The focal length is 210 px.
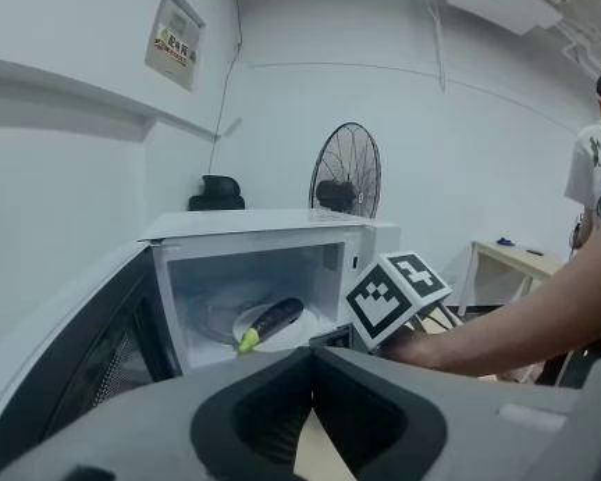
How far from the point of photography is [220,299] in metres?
0.481

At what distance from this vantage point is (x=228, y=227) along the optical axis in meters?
0.297

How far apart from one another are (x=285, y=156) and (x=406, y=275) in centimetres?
162.6

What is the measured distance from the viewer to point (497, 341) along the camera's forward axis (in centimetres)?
13.4

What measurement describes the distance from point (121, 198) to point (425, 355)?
1328 mm

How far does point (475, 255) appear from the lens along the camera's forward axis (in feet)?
5.254

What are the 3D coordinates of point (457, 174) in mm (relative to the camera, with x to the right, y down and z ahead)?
(1332, -577, 1502)

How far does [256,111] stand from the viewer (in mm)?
1570

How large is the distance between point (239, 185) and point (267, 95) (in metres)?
0.789

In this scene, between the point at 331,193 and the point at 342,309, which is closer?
the point at 342,309

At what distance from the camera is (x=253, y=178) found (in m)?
1.690

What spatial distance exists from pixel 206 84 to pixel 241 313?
1.597 m

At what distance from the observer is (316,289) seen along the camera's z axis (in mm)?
474

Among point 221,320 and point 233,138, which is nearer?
point 221,320

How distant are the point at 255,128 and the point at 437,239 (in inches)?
71.70

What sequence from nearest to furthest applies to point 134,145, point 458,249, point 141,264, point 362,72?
point 141,264, point 134,145, point 362,72, point 458,249

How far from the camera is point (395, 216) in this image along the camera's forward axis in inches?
64.61

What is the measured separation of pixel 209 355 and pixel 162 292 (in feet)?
0.504

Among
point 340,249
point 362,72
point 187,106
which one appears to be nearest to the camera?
point 340,249

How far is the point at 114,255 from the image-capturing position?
6.29 inches

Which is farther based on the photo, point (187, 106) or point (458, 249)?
point (458, 249)

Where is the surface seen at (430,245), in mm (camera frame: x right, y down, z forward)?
(1143, 39, 1664)

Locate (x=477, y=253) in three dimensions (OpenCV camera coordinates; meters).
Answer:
(1.643, 0.115, 1.589)
